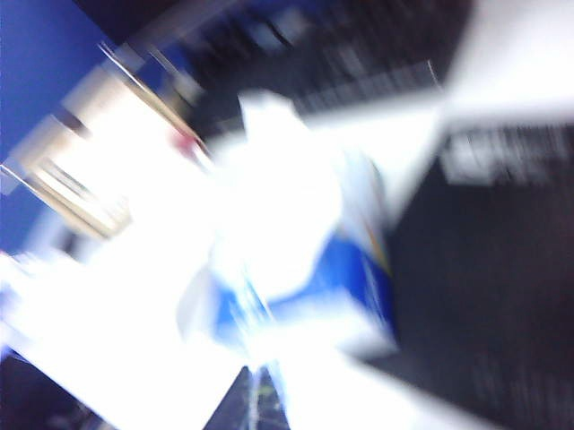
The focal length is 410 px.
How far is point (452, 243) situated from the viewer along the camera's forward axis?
0.256 m

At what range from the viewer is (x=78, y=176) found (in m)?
0.534

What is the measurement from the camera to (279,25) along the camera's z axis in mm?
612

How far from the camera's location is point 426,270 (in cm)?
25.5

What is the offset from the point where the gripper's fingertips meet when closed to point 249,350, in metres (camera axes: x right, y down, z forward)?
(-0.018, 0.049, 0.162)

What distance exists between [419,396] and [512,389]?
0.045 meters

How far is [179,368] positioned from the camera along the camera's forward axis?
32.8 centimetres

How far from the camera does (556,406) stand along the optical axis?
6.90 inches

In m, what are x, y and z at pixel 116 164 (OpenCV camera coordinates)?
(-0.233, -0.065, 0.543)

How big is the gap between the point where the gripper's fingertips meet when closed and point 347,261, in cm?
13.7

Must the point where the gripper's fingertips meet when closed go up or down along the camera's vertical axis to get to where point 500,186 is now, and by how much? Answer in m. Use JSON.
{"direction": "up", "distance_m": 0.054}

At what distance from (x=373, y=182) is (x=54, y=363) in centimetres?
40.3

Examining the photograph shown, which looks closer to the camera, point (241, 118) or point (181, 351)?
point (181, 351)

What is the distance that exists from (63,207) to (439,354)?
1.631 feet

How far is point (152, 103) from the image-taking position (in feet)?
1.788

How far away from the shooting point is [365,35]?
40.8cm

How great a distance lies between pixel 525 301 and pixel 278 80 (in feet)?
1.189

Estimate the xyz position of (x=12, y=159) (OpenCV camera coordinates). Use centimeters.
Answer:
(-45.9, -9.0, 67.1)

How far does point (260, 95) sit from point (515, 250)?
34.6cm

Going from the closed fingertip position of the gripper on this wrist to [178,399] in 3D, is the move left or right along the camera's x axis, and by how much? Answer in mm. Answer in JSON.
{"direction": "left", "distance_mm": 76}

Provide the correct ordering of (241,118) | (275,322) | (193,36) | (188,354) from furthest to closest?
(193,36), (241,118), (188,354), (275,322)

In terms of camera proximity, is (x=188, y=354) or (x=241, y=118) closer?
(x=188, y=354)

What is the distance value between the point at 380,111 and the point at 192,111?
1.048ft

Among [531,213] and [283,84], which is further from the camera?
[283,84]

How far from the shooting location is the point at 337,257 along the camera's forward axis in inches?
8.95

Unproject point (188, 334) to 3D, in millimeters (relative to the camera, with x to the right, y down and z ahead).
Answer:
(-86, 101, 341)

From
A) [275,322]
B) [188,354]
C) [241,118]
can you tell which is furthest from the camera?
[241,118]
